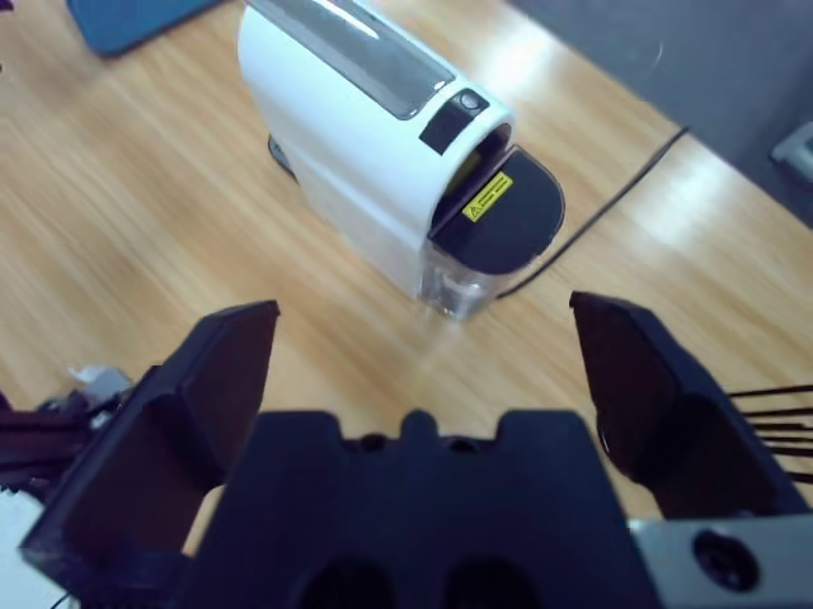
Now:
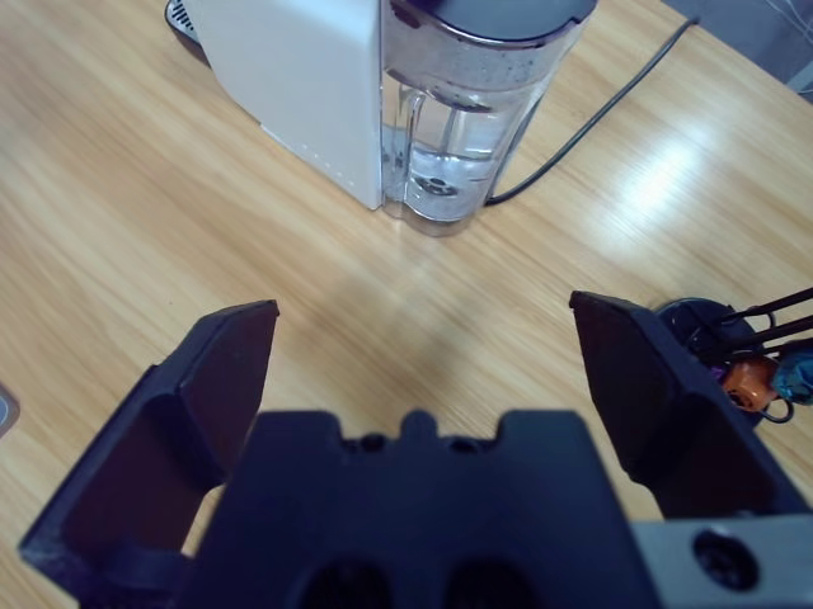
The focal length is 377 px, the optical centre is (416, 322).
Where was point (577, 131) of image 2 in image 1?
[570, 238]
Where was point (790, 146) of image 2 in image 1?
[753, 246]
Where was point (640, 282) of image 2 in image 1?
hidden
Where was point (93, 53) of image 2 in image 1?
[214, 171]
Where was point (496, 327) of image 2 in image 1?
[496, 391]
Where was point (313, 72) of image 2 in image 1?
[381, 240]
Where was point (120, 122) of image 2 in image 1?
[238, 229]
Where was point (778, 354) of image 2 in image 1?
hidden
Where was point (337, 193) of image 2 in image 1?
[388, 287]
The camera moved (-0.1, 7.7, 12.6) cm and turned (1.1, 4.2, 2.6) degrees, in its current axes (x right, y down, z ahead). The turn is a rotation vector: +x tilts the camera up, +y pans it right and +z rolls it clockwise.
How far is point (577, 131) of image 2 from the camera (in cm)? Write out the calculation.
Same point in image 1: (570, 238)
Lens distortion: small
With the camera's turn undone = (570, 238) rotated by (-1.1, -4.2, -2.6) degrees = (534, 242)
Disparity in y = 242 - 131 = 111 px
Pixels from centre = 242 - 322 = -80 px
Depth = (focal length * move down - pixels from centre * move ahead) / disparity = (377 * 7.7 - (-80) * 12.6) / 111 = (2902.9 - (-1008)) / 111 = 3910.9 / 111 = 35.2 cm
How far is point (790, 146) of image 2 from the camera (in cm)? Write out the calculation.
Same point in image 1: (753, 246)
Lens distortion: too large to triangulate
Depth by eye: about 37.3 cm
